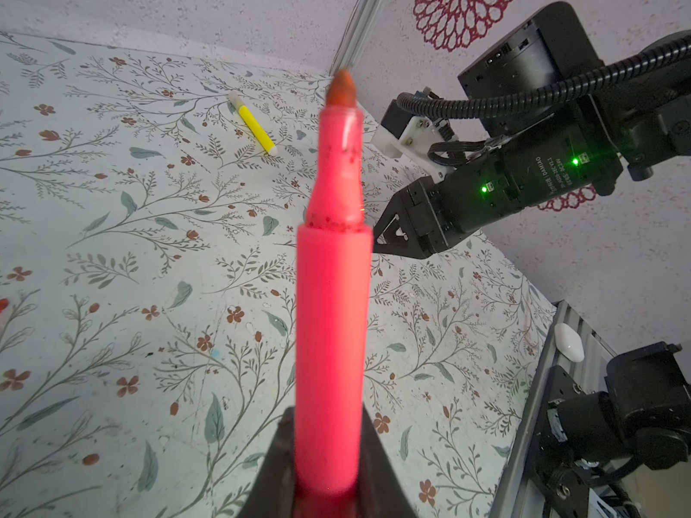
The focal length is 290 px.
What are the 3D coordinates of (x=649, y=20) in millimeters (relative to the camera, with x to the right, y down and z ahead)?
(448, -328, 455)

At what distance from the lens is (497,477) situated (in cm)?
31.2

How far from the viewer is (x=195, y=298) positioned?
259 millimetres

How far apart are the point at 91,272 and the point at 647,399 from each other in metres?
0.517

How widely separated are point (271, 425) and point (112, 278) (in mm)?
176

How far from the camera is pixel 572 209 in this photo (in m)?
0.574

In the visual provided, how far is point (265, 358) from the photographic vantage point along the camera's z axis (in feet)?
0.855

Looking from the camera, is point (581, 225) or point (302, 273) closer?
point (302, 273)

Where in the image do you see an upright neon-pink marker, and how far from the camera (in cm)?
(331,314), 5.6 cm

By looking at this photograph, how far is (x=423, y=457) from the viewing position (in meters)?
0.283

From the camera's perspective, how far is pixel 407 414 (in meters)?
0.301

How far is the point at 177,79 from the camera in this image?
0.428m

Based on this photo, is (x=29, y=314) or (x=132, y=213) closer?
(x=29, y=314)

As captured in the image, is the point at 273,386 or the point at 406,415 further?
the point at 406,415

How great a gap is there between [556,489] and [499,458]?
0.064 metres

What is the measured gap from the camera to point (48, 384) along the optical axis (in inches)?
7.09

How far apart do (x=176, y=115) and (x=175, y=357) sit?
0.315 m

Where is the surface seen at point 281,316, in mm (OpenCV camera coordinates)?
(-66, 54, 292)
